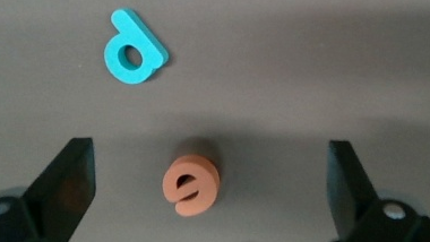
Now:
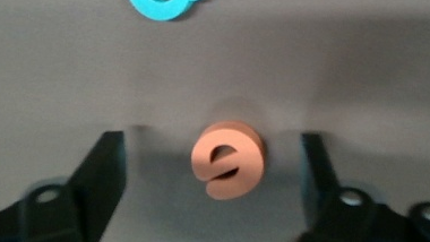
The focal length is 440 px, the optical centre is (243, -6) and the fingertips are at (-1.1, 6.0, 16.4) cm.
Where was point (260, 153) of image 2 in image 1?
[214, 179]
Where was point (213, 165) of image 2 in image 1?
[179, 190]
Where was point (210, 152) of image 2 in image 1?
[176, 180]
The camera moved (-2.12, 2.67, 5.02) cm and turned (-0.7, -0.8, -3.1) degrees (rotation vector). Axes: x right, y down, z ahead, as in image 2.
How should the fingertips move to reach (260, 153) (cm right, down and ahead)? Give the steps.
Match in image 1: (214, 179)
Lens distortion: small
With the camera's turn undone = (214, 179) rotated by (0.7, 0.8, 3.1) degrees = (211, 171)
Parallax in x = 211 - 260 = -49 px
Pixels from centre = 211 - 243 = -32 px
Depth = (focal length * move right - pixels from centre * move ahead) / parallax = (440 * (-2.12) - (-32) * 5.02) / (-49) = (-932.8 - (-160.64)) / (-49) = -772.16 / (-49) = 15.8 cm
Right of the camera = (x - centre x) * depth / focal length = (260 - 243) * 15.8 / 440 = 0.6 cm
Down from the camera = (y - centre y) * depth / focal length = (153 - (-6)) * 15.8 / 440 = 5.7 cm
From the fingertips = (right, down, depth) - fingertips = (0.6, 5.7, 15.8) - (-1.1, 6.0, 16.4) = (1.7, -0.3, -0.6) cm
Between the fingers? yes
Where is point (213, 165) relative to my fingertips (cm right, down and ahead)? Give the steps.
Match in image 1: (179, 190)
Lens distortion: small
With the camera's turn undone = (179, 190) rotated by (0.7, 0.8, 3.1) degrees = (175, 180)
Parallax in x = 175 - 213 = -38 px
Pixels from centre = 175 - 243 = -68 px
Depth = (focal length * move right - pixels from centre * move ahead) / parallax = (440 * (-2.12) - (-68) * 5.02) / (-38) = (-932.8 - (-341.36)) / (-38) = -591.44 / (-38) = 15.6 cm
Right of the camera = (x - centre x) * depth / focal length = (213 - 243) * 15.6 / 440 = -1.1 cm
Down from the camera = (y - centre y) * depth / focal length = (165 - (-6)) * 15.6 / 440 = 6.1 cm
From the fingertips = (right, down, depth) - fingertips = (-1.1, 6.1, 15.6) - (-1.1, 6.0, 16.4) = (0.0, 0.1, -0.8) cm
Between the fingers? yes
